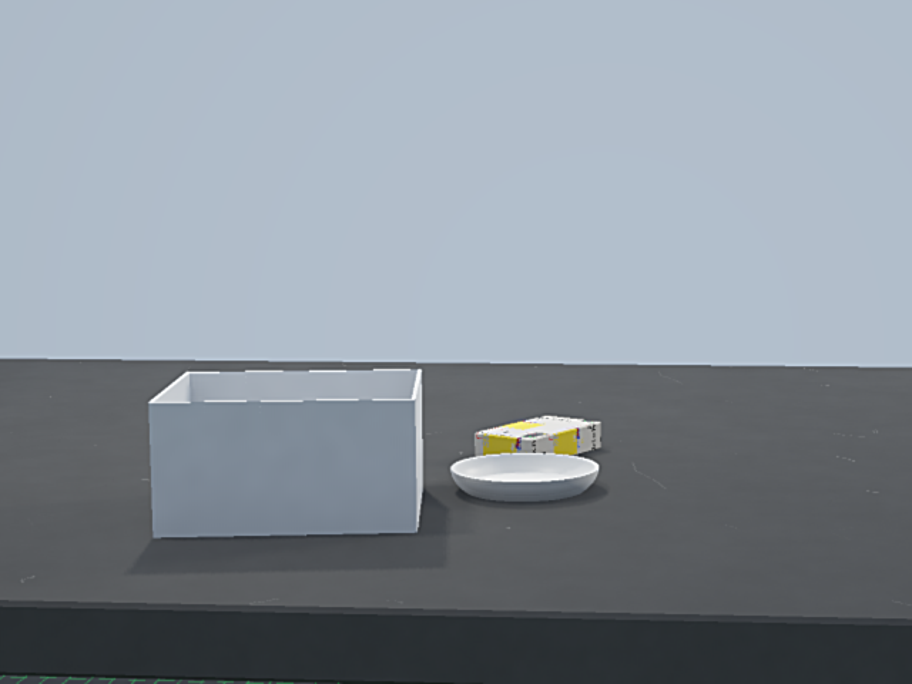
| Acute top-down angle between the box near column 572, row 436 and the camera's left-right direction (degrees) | 52 |
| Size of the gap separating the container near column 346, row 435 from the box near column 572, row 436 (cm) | 7 |
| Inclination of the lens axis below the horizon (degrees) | 7 |
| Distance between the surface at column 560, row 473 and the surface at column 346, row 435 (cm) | 16 |
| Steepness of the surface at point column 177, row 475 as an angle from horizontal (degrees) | 90 |
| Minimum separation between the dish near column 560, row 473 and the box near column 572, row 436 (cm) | 2 |
